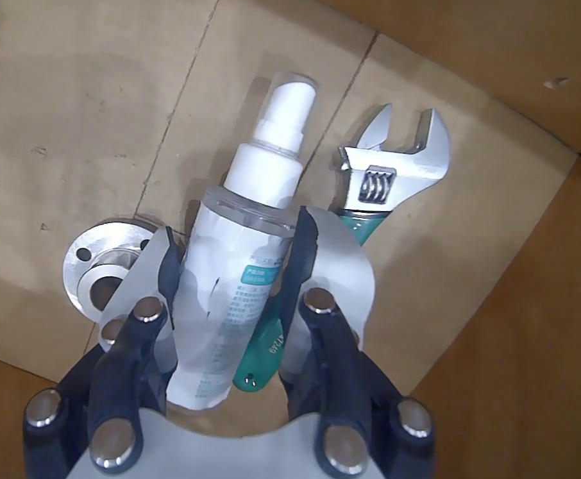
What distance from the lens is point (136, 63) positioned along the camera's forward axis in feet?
0.373

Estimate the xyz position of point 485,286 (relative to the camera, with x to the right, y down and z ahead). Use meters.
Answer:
(0.095, 0.024, 0.166)

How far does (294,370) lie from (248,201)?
0.060 metres

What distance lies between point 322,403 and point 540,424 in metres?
0.104

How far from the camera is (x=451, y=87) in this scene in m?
0.138

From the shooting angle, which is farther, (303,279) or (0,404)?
(0,404)

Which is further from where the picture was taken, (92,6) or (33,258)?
(33,258)

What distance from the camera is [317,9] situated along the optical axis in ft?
0.394

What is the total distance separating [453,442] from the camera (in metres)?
0.148

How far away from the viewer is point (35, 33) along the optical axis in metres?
0.103

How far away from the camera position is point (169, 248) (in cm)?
10.7

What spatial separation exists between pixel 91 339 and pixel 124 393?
10.8cm

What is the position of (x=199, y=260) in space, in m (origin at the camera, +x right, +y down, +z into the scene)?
(-0.034, 0.008, 0.110)

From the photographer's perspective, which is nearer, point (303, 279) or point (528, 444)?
point (303, 279)

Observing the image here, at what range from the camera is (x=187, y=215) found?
5.28 inches

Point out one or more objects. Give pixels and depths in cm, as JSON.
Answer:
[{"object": "flange", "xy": [90, 274], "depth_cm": 11.3}, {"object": "wrench", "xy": [391, 163], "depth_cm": 13.2}, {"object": "spray bottle", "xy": [228, 292], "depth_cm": 11.2}]

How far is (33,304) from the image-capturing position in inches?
5.23

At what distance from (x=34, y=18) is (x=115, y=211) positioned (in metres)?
0.084
